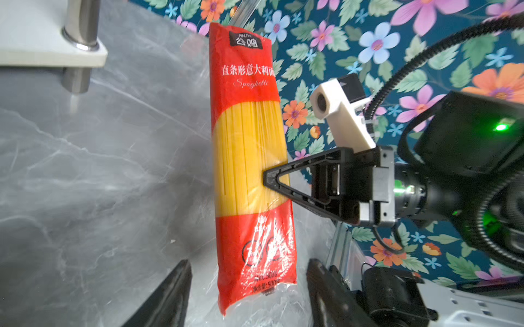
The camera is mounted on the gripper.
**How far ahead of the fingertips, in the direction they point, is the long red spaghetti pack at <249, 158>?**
Approx. 10.1 centimeters.

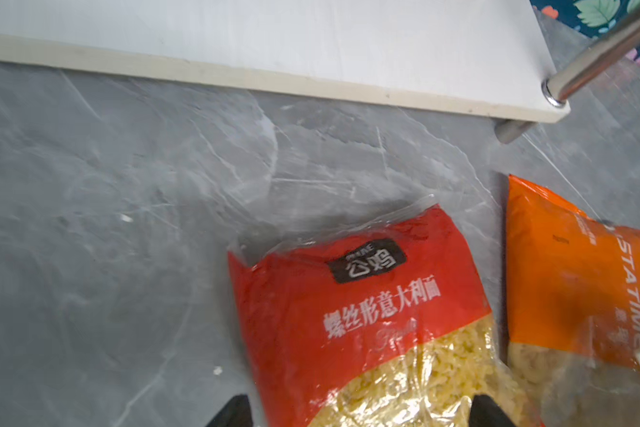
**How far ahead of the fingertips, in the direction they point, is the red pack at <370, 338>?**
Approx. 7.4 centimeters.

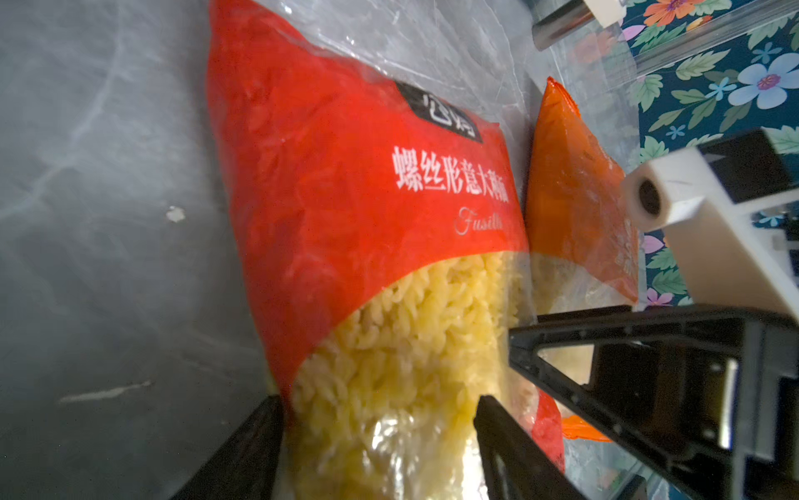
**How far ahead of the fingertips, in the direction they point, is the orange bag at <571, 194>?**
Approx. 15.5 centimeters.

